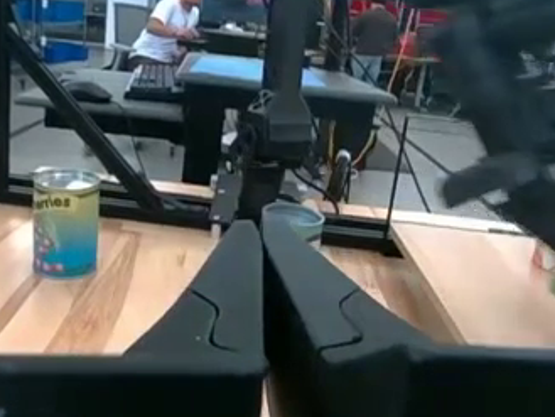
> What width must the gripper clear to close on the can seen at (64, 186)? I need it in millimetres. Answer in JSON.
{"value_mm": 65}
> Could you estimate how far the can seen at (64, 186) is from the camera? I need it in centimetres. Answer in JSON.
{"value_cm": 55.0}
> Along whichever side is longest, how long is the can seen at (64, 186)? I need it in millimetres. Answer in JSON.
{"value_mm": 113}
